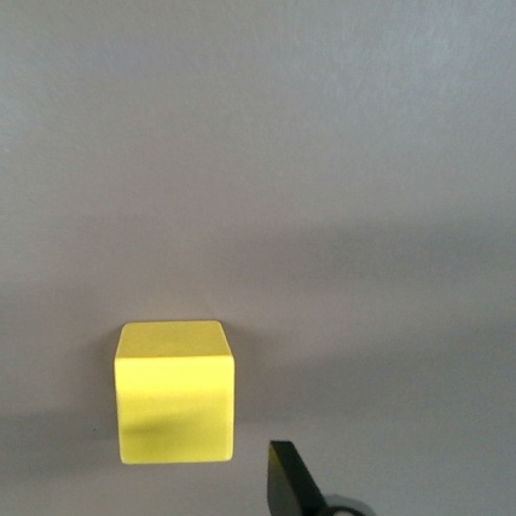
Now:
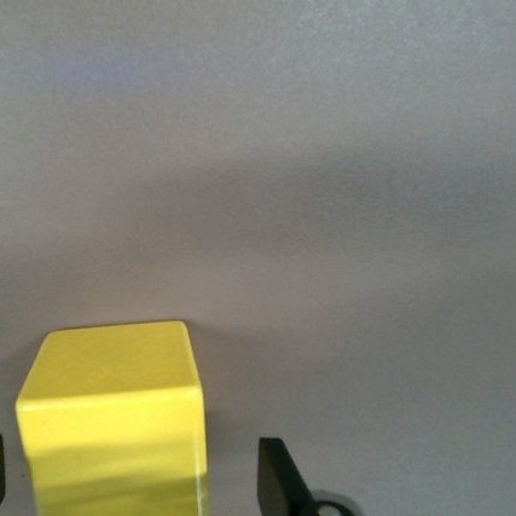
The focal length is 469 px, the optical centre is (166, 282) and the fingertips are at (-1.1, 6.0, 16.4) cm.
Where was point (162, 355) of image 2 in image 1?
[206, 339]
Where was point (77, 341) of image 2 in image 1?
[147, 329]
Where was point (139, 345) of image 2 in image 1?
[190, 333]
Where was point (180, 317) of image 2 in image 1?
[217, 318]
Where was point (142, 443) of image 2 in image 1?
[193, 391]
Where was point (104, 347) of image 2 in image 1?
[166, 334]
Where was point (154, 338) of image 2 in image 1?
[199, 330]
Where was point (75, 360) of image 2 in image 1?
[147, 340]
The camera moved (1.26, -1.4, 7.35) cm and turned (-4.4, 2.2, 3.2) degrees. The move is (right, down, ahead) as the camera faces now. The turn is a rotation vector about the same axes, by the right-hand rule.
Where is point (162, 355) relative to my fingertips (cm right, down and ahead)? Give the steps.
In image 1: (206, 339)
Lens distortion: small
Corrected for the turn = (206, 339) rotated by (4.4, -2.2, -3.2) degrees = (190, 301)
Shift in y = 301 - 355 = -54 px
Pixels from centre = 301 - 282 = 19 px
Depth = (focal length × move down - pixels from centre × move ahead) / shift = (469 × (-1.4) - 19 × 7.35) / (-54) = (-656.6 - 139.65) / (-54) = -796.25 / (-54) = 14.7 cm
Right of the camera = (x - centre x) × depth / focal length = (162 - 166) × 14.7 / 469 = -0.1 cm
Down from the camera = (y - centre y) × depth / focal length = (355 - 282) × 14.7 / 469 = 2.3 cm
From the fingertips = (right, down, depth) - fingertips = (-0.1, 2.3, 14.7) - (-1.1, 6.0, 16.4) = (1.0, -3.7, -1.7) cm
Between the fingers? no
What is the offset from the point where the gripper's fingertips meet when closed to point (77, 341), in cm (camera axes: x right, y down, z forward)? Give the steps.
In image 1: (147, 329)
Lens distortion: small
Corrected for the turn = (147, 329) rotated by (4.4, -2.2, -3.2) degrees = (131, 294)
Shift in x = 131 - 77 = 54 px
Pixels from centre = 131 - 166 = -35 px
Depth = (focal length × move right - pixels from centre × move ahead) / shift = (469 × 1.26 - (-35) × 7.35) / 54 = (590.94 - (-257.25)) / 54 = 848.19 / 54 = 15.7 cm
Right of the camera = (x - centre x) × depth / focal length = (77 - 166) × 15.7 / 469 = -3.0 cm
Down from the camera = (y - centre y) × depth / focal length = (341 - 282) × 15.7 / 469 = 2.0 cm
From the fingertips = (right, down, depth) - fingertips = (-3.0, 2.0, 15.7) - (-1.1, 6.0, 16.4) = (-1.9, -4.0, -0.7) cm
Between the fingers? no
